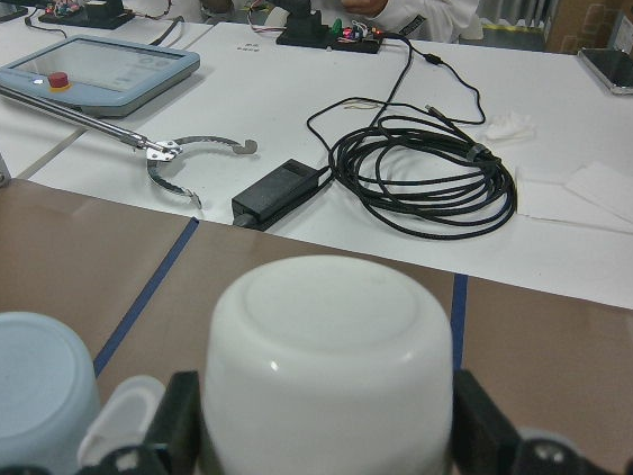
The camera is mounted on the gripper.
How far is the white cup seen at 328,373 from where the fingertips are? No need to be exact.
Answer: 6cm
